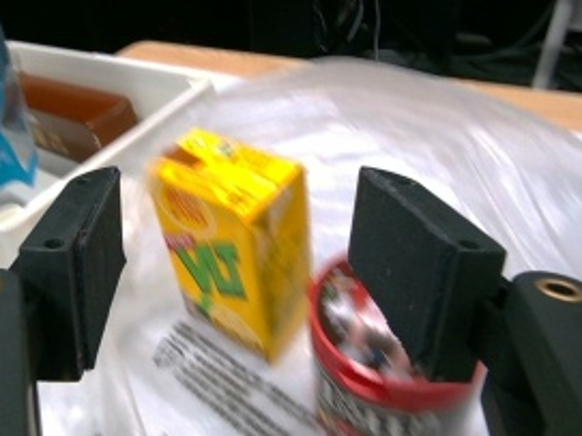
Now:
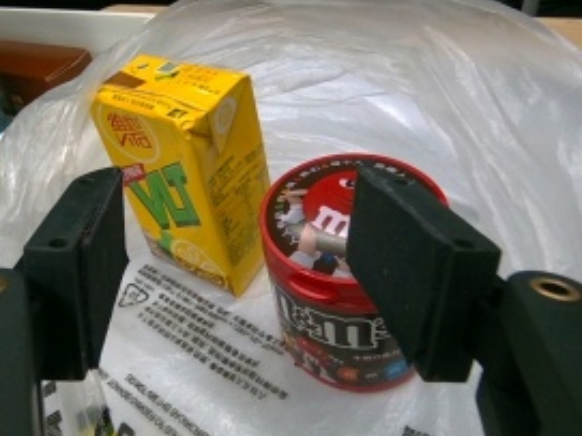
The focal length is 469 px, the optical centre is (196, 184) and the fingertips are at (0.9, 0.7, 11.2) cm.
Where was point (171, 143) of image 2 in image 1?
[227, 224]
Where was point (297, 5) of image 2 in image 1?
[347, 94]
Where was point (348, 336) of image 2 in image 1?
[388, 425]
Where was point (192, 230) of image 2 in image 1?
[235, 301]
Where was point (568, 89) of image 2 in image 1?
out of view
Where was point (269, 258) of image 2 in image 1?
[316, 345]
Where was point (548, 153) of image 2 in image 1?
out of view
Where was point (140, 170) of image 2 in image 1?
[189, 240]
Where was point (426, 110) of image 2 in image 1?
[464, 200]
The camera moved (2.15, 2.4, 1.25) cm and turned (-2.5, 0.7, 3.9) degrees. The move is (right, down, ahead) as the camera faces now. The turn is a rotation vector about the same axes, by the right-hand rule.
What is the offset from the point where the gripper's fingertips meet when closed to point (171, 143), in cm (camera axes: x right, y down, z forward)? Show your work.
Same point in image 1: (227, 224)
Lens distortion: small
Corrected for the turn = (227, 224) rotated by (2.5, -0.7, -3.9) degrees = (223, 201)
Shift in y = 201 − 143 = 58 px
Pixels from centre = 201 − 184 = 17 px
Depth = (focal length × move down − pixels from centre × move ahead) ÷ shift = (469 × 2.4 − 17 × 1.25) ÷ 58 = (1125.6 − 21.25) ÷ 58 = 1104.35 ÷ 58 = 19.0 cm
Right of the camera = (x − centre x) × depth ÷ focal length = (171 − 196) × 19.0 ÷ 469 = -1.0 cm
Down from the camera = (y − centre y) × depth ÷ focal length = (143 − 184) × 19.0 ÷ 469 = -1.7 cm
Offset = (right, down, depth) − fingertips = (-1.0, -1.7, 19.0) − (0.9, 0.7, 11.2) = (-1.9, -2.4, 7.8) cm
Is that point where the fingertips would close? no
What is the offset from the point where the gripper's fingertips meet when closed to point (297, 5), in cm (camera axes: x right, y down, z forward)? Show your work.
Same point in image 1: (347, 94)
Lens distortion: small
Corrected for the turn = (347, 94) rotated by (2.5, -0.7, -3.9) degrees = (335, 63)
Shift in y = 63 − 5 = 58 px
Pixels from centre = 63 − 184 = -121 px
Depth = (focal length × move down − pixels from centre × move ahead) ÷ shift = (469 × 2.4 − (-121) × 1.25) ÷ 58 = (1125.6 − (-151.25)) ÷ 58 = 1276.85 ÷ 58 = 22.0 cm
Right of the camera = (x − centre x) × depth ÷ focal length = (297 − 196) × 22.0 ÷ 469 = 4.7 cm
Down from the camera = (y − centre y) × depth ÷ focal length = (5 − 184) × 22.0 ÷ 469 = -8.4 cm
Offset = (right, down, depth) − fingertips = (4.7, -8.4, 22.0) − (0.9, 0.7, 11.2) = (3.8, -9.1, 10.8) cm
Is that point where the fingertips would close? no
